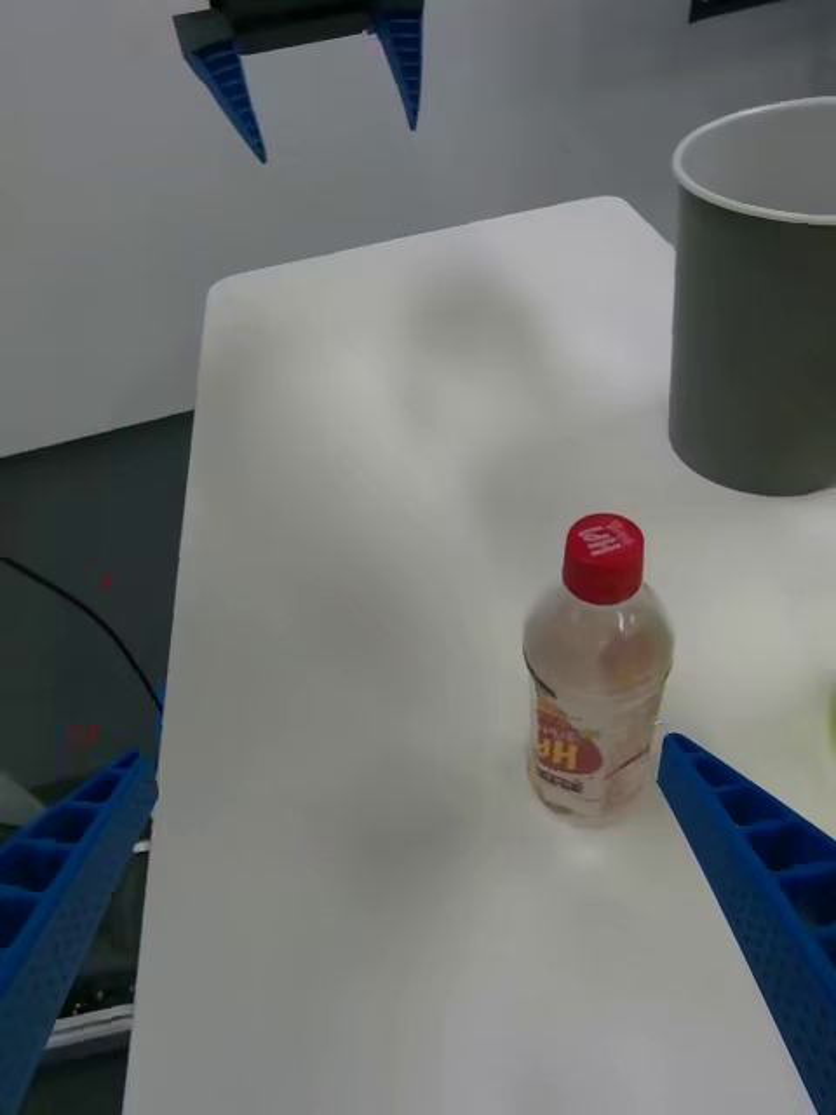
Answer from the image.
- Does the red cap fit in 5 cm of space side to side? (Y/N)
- Y
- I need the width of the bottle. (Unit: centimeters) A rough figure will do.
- 6 cm
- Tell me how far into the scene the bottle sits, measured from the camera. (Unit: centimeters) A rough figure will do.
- 29 cm
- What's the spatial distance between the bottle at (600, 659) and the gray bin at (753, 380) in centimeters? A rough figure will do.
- 31 cm
